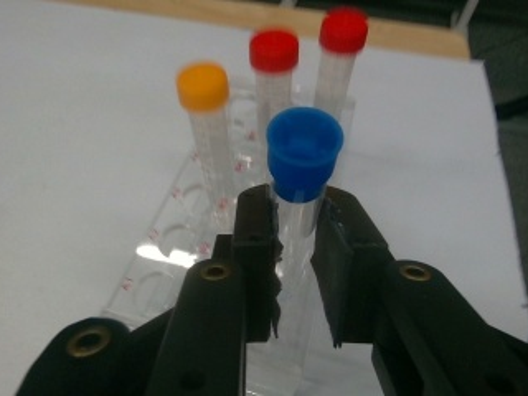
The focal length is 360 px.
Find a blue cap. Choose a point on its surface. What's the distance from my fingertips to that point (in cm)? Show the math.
Where the fingertips would meet: at (286, 218), depth: about 11.2 cm
Blue cap: at (304, 131), depth: about 6.4 cm
Forward = object depth - fingertip depth = 6.4 - 11.2 = -4.8 cm
Right of the fingertips: about -0.1 cm
Down from the fingertips: about -1.8 cm
Total distance = sqrt(forward^2 + right^2 + down^2) = sqrt((-4.8)^2 + (-0.1)^2 + (-1.8)^2) = 5.1 cm
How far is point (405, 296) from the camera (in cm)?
6.4
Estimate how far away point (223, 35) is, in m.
0.382
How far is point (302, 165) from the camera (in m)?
0.062
